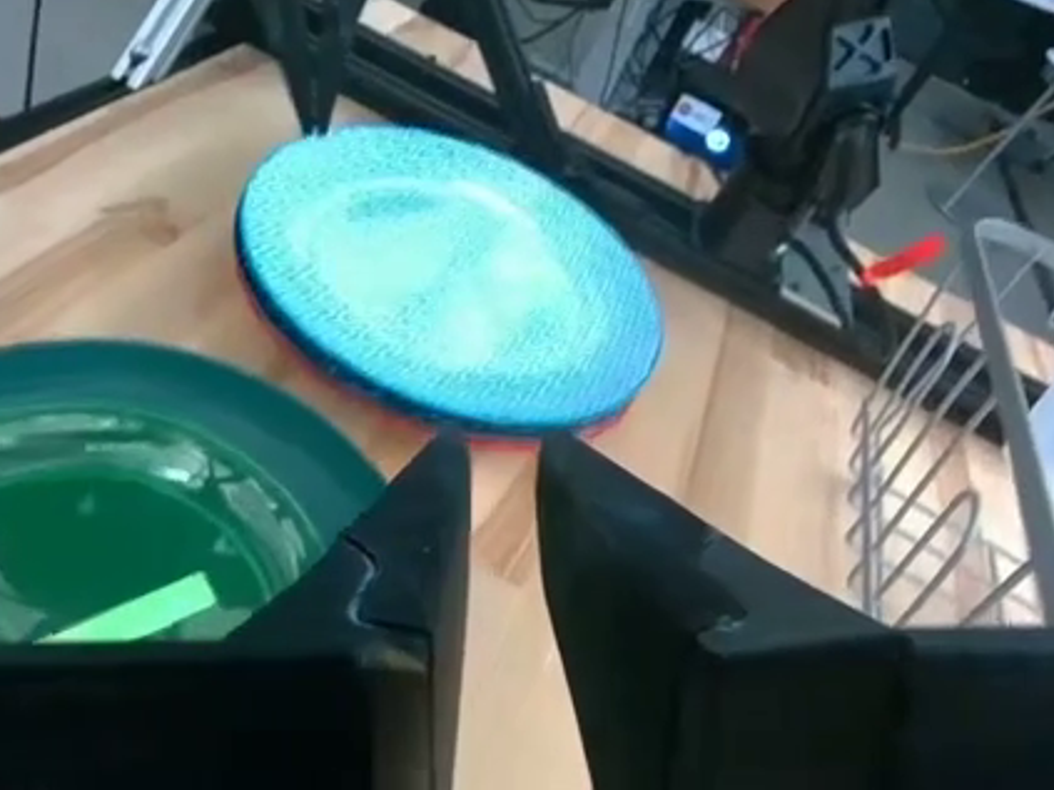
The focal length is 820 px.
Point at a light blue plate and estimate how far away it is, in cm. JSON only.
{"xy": [442, 277], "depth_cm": 39.8}
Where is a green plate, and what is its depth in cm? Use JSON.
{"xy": [71, 489], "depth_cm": 26.5}
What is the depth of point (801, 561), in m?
0.379
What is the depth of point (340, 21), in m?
0.285
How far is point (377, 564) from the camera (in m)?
0.070
